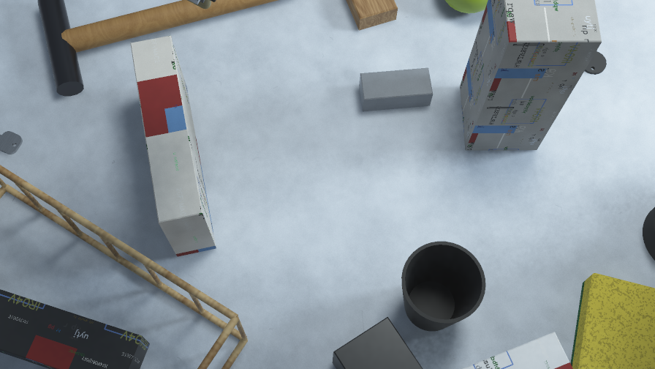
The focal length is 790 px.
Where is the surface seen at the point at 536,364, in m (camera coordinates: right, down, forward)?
(0.163, 0.141, 0.621)

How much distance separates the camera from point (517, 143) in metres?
0.774

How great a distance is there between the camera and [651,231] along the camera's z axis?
2.403ft

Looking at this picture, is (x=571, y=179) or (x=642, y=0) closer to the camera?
(x=571, y=179)

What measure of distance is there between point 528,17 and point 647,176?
0.852 ft

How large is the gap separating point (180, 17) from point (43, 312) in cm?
32.8

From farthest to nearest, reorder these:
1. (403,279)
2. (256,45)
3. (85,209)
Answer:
(256,45), (85,209), (403,279)

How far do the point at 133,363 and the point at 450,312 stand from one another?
284 mm

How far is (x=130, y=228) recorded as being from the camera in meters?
0.755

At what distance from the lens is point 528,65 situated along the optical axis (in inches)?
25.15

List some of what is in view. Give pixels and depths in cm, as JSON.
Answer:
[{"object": "cup", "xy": [441, 285], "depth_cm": 73.2}, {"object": "block", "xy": [395, 89], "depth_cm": 78.5}, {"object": "box", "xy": [524, 69], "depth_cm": 64.5}]

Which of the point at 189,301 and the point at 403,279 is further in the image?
the point at 189,301

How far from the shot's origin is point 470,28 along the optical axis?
2.768 feet

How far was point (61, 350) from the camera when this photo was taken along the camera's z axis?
67.5 centimetres

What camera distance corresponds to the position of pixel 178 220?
66.2 centimetres

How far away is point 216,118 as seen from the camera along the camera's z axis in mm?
800

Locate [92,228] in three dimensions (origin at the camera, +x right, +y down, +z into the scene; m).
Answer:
(-0.195, 0.036, 0.659)

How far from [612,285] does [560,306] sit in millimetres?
51
